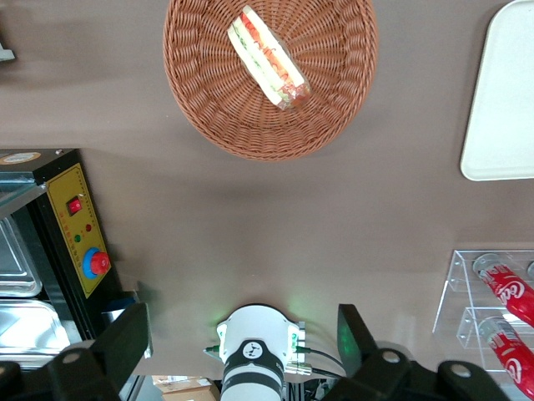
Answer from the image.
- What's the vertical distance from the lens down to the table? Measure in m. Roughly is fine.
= 0.54
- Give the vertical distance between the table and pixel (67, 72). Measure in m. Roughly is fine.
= 0.00
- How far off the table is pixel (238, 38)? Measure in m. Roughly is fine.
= 0.06
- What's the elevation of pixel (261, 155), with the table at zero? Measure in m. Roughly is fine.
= 0.06
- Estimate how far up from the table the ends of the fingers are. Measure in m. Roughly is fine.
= 0.42
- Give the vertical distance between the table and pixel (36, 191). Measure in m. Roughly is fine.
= 0.13
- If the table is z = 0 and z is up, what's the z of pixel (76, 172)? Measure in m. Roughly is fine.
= 0.03
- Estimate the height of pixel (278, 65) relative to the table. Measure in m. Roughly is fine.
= 0.11
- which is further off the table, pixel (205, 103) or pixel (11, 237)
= pixel (11, 237)
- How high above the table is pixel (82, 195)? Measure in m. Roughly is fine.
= 0.03
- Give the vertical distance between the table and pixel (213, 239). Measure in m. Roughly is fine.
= 0.00
